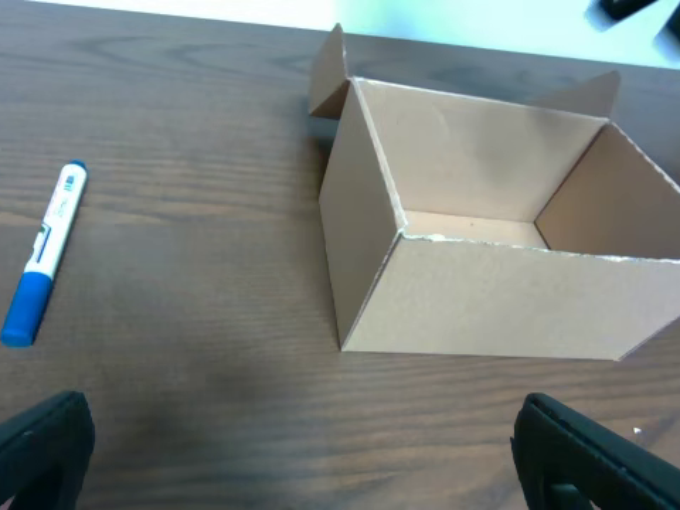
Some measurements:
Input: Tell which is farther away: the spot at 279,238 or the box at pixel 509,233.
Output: box at pixel 509,233
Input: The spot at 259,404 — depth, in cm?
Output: 23.1
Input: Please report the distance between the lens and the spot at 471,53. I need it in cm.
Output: 66.1
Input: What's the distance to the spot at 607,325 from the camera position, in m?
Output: 0.282
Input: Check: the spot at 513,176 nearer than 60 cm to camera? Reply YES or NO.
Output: YES
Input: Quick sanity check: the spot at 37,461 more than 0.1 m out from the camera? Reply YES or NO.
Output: NO
